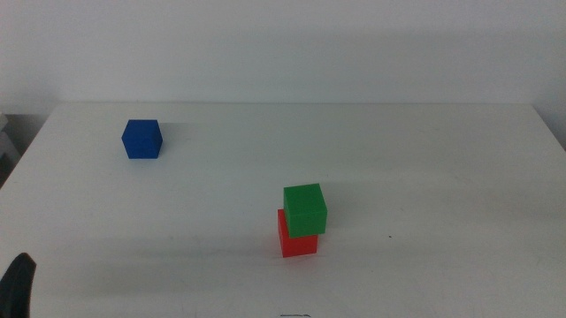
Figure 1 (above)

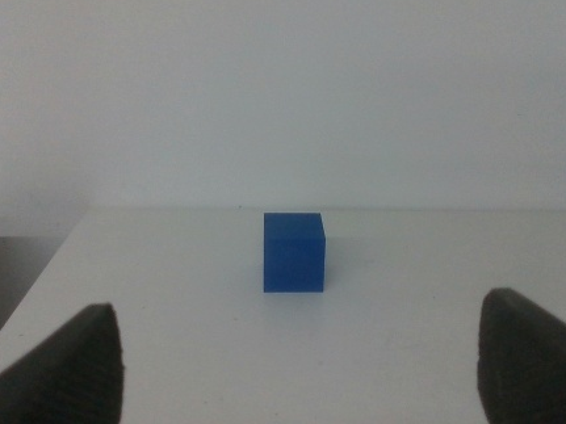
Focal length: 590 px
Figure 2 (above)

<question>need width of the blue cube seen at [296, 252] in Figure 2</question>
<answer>approximately 2 in</answer>
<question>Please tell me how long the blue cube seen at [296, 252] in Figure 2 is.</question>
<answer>approximately 3 in</answer>
